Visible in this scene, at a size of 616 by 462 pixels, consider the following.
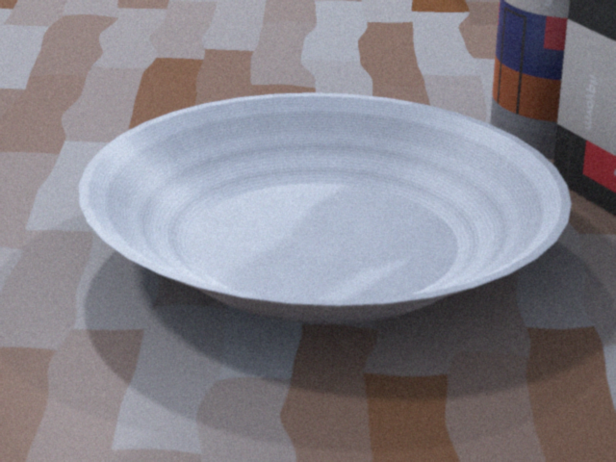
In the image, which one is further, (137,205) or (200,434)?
(137,205)

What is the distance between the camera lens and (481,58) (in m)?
0.70

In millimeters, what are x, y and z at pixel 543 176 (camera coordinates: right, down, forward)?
(78, -18, 542)

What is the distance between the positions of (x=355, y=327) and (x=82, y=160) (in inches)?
6.01

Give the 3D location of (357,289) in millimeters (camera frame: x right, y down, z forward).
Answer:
(15, 18, 510)

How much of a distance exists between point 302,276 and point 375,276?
0.076ft

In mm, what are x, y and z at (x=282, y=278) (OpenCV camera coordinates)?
(-8, 15, 515)

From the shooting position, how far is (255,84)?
2.202ft

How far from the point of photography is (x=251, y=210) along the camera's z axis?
558mm

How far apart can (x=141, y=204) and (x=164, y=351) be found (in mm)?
74

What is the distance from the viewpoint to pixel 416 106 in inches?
23.24

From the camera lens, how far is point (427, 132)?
583mm

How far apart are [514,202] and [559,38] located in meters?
0.08

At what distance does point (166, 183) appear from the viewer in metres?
0.56

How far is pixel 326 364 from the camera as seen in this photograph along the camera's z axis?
47.7cm

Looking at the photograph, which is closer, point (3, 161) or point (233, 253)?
point (233, 253)

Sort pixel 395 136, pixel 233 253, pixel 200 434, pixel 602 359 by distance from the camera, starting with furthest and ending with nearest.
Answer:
1. pixel 395 136
2. pixel 233 253
3. pixel 602 359
4. pixel 200 434

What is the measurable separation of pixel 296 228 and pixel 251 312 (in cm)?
5.4

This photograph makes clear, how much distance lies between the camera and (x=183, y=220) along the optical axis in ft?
1.79

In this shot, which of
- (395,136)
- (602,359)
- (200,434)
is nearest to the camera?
(200,434)

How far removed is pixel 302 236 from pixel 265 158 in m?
0.05

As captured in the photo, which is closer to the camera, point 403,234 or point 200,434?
point 200,434

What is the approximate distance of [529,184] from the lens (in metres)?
0.54
